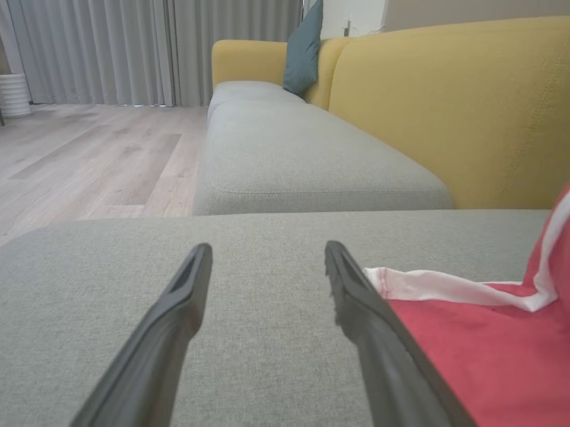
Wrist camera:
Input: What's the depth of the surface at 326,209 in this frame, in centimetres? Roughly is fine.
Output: 58 cm
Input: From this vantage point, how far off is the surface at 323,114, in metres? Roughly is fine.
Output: 1.24 m
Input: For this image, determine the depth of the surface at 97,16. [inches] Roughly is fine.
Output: 112 in
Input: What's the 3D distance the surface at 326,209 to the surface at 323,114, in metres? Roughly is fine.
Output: 0.78 m
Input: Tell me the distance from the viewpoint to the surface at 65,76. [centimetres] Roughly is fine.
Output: 300 cm
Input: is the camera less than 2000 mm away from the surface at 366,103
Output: Yes
